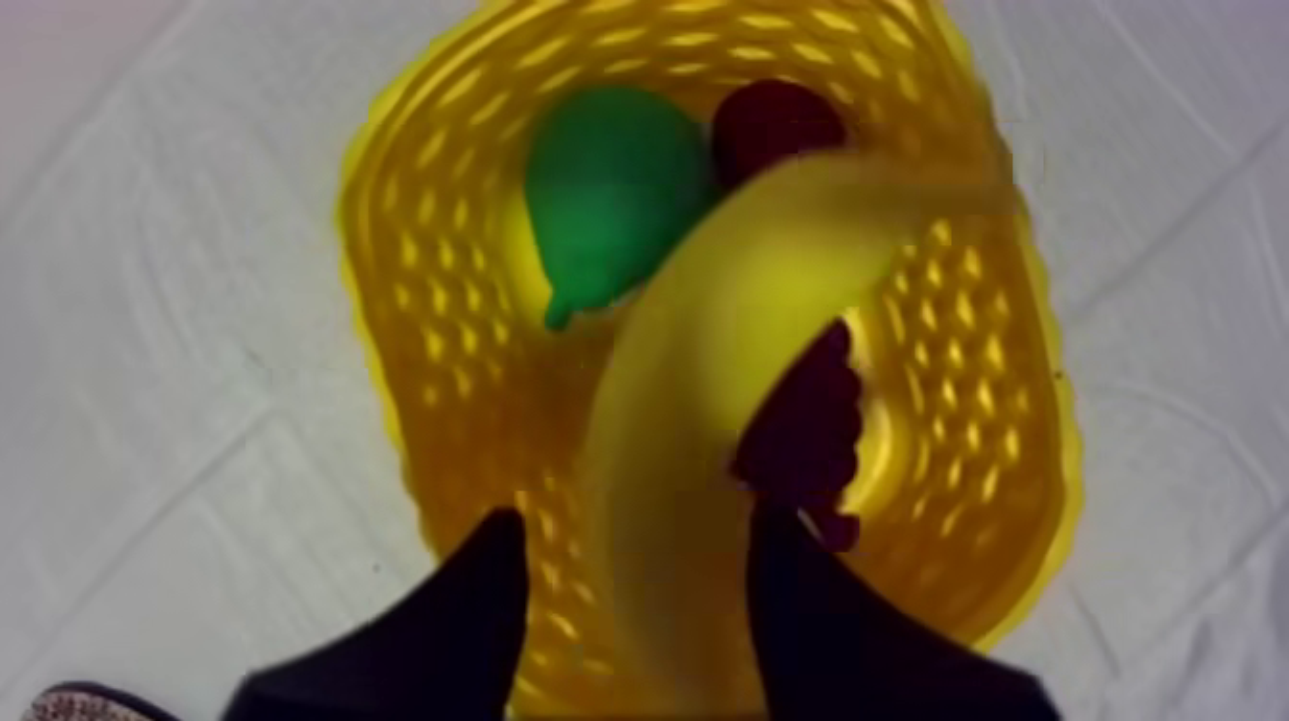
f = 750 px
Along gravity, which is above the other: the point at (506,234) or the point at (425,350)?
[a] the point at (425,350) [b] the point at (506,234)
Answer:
[a]
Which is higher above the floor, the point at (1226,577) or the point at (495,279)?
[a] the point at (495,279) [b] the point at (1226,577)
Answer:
[a]
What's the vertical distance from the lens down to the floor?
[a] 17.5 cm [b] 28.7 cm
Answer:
[b]
